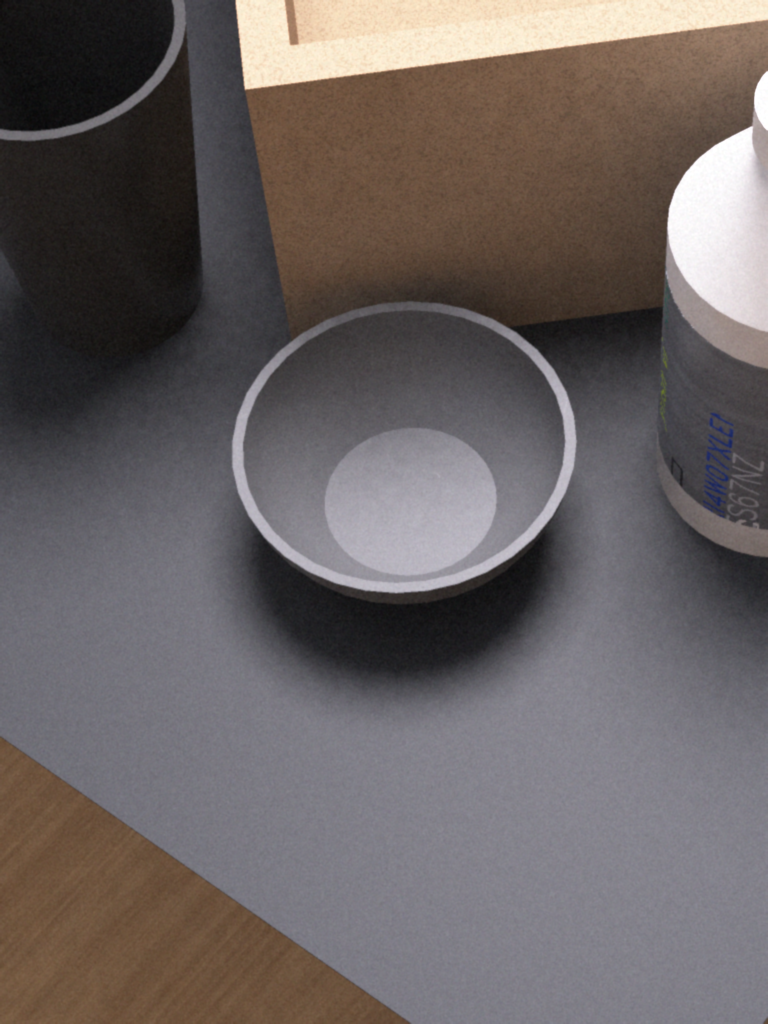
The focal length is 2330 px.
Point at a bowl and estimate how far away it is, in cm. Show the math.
Location: (404, 451)
Opposite edges: (233, 453), (574, 453)
Span in pixels = 574 - 233 = 341 px
Physical span ≈ 9.4 cm
Distance from the camera = focal length · physical span / span in pixels = 2330 · 9.4 / 341 = 64.2 cm
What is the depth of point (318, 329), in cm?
66.3
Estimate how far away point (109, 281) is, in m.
0.667
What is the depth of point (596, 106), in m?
0.620
